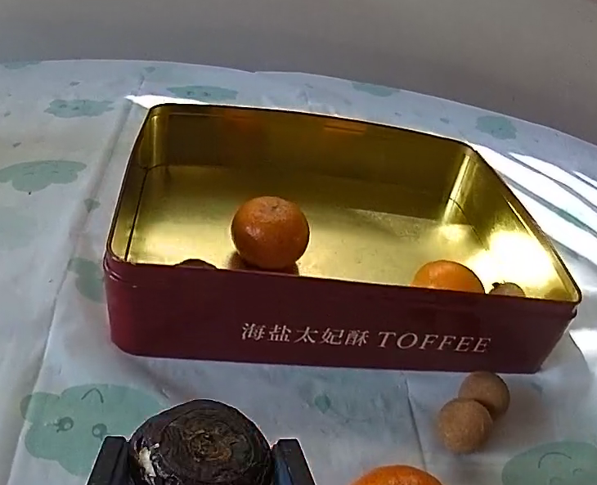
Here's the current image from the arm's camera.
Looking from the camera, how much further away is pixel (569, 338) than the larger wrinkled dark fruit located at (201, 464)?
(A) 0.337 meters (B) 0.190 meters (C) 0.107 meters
B
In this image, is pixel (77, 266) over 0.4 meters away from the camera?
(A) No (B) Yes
A
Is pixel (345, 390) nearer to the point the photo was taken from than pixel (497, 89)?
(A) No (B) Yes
B
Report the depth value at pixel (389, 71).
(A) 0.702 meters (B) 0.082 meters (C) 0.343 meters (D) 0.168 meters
A
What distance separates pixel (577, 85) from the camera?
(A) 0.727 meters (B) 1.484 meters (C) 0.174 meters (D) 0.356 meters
A
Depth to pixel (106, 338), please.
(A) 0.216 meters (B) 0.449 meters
A
